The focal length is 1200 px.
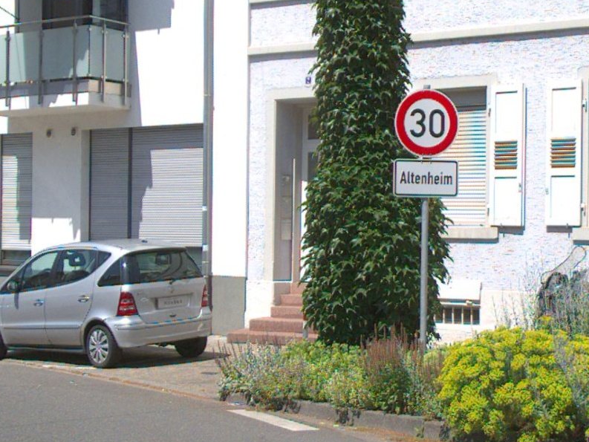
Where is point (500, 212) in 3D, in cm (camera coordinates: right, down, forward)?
(286, -11, 1652)

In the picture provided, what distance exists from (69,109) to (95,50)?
1122 mm

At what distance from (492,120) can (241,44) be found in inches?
184

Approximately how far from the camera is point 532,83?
53.5ft

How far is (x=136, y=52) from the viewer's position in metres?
20.6

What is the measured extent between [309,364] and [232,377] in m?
1.20

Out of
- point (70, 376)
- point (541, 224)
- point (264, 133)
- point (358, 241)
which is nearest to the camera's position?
point (358, 241)

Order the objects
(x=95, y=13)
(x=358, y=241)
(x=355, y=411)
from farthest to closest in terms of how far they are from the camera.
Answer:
(x=95, y=13) → (x=358, y=241) → (x=355, y=411)

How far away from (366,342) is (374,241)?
95 centimetres

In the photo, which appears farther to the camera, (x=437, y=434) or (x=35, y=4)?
(x=35, y=4)

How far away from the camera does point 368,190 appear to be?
38.6ft

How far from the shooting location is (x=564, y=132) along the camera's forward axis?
629 inches

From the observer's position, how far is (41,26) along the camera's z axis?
75.7ft

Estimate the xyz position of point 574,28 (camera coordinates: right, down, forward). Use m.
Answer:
(3.77, -2.47, 15.93)

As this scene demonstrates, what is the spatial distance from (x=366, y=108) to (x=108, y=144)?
10.3m

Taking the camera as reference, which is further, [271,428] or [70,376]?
[70,376]

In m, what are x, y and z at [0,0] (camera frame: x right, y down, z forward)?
(-4.77, -3.42, 19.90)

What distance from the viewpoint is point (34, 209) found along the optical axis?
72.7 ft

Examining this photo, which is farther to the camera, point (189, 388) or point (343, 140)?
point (189, 388)

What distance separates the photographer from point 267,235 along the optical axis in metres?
18.9

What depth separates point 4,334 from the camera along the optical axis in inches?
677

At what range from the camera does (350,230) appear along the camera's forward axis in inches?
461

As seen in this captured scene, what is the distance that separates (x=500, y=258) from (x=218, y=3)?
6354mm
